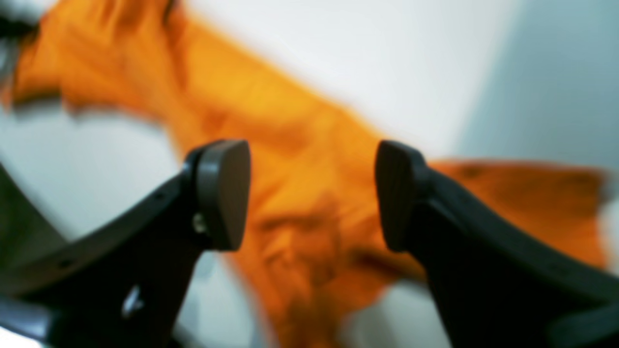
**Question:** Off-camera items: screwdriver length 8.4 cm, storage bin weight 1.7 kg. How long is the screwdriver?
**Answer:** 8.4 cm

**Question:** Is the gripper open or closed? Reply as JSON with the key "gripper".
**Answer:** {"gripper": "open"}

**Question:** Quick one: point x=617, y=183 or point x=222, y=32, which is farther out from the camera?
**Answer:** Point x=222, y=32

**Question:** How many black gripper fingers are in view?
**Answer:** There are two black gripper fingers in view.

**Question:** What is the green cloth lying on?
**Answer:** The cloth is orange, not green, and it's lying on a pale grey surface.

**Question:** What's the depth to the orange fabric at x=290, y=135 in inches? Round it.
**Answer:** 9 inches

